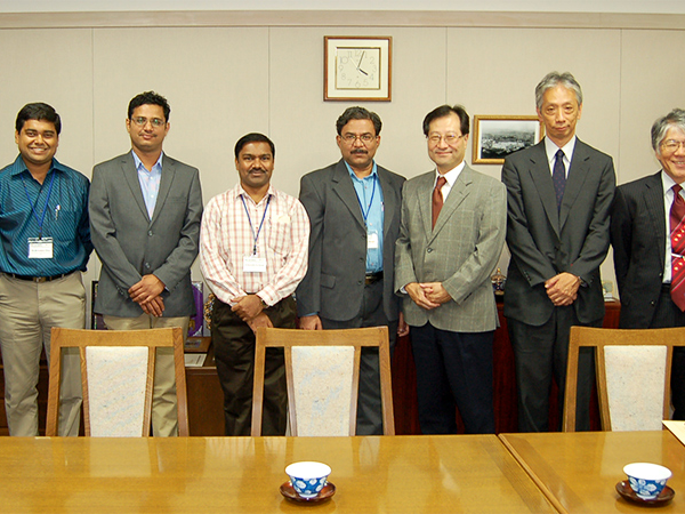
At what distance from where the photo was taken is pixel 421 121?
446 cm

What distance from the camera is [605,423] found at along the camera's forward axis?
89.7 inches

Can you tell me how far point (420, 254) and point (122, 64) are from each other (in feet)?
8.50

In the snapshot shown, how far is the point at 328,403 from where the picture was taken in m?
2.25

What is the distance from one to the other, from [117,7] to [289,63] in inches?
49.0

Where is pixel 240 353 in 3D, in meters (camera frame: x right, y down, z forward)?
(-0.51, 0.48, 3.11)

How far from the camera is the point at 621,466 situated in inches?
68.4

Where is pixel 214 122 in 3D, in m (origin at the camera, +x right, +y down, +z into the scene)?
(-0.90, -0.94, 4.39)

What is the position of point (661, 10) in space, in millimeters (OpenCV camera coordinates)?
(2215, -1713, 4552)

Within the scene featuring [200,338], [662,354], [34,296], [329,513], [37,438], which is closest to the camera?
[329,513]

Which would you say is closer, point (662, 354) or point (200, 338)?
point (662, 354)

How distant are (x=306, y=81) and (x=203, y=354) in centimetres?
200

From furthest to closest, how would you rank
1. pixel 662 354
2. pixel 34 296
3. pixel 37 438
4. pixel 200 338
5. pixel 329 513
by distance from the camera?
pixel 200 338, pixel 34 296, pixel 662 354, pixel 37 438, pixel 329 513

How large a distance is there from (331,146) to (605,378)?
104 inches

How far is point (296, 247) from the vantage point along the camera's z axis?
10.4 ft

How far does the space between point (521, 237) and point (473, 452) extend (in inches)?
62.2

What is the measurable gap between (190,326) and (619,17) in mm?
3579

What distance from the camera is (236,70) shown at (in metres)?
4.36

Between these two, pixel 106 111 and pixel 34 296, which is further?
pixel 106 111

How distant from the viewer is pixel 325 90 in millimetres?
4376

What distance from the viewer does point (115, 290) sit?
3.17 metres

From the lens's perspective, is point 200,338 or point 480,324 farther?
point 200,338

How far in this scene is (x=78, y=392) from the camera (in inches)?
129
